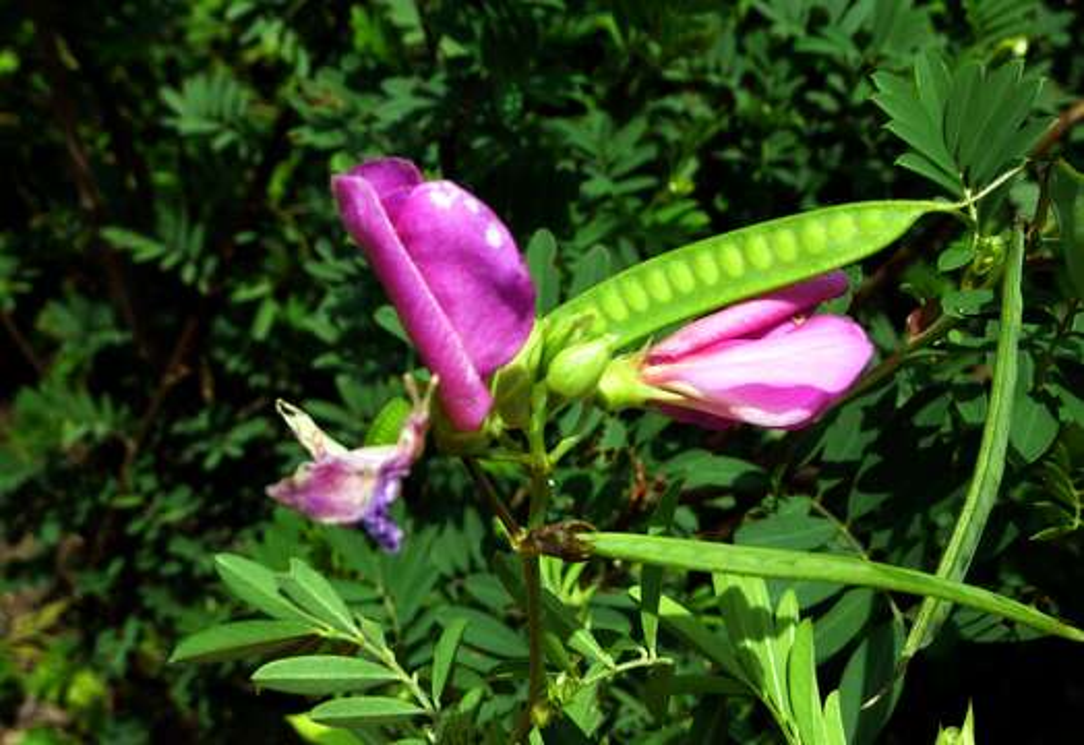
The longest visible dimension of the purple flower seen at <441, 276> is 2.4 cm.
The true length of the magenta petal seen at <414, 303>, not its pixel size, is 2.5 cm.
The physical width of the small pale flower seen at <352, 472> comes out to 1.3 cm.
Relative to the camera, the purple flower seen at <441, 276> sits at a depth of 17.5 cm.
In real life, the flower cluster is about 5.4 cm long.
